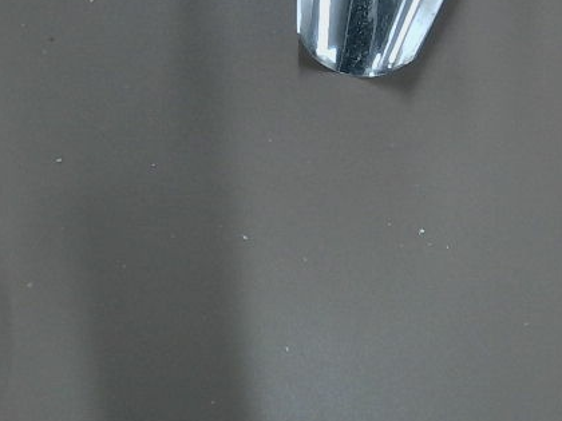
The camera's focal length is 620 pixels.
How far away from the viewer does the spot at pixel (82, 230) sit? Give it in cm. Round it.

37

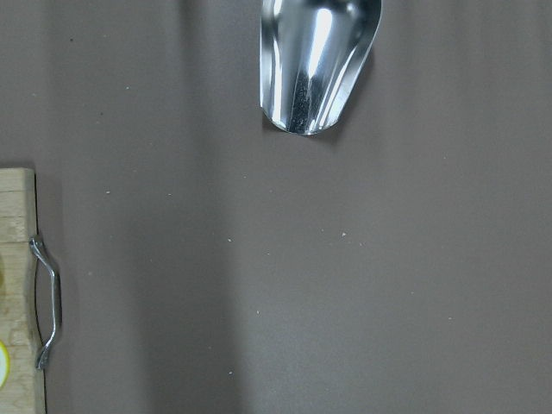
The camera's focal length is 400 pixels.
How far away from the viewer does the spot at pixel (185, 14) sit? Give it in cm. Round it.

36

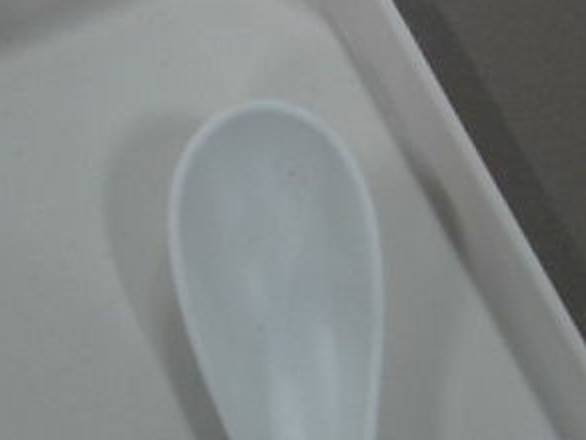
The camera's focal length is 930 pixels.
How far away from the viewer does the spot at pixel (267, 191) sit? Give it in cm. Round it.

17

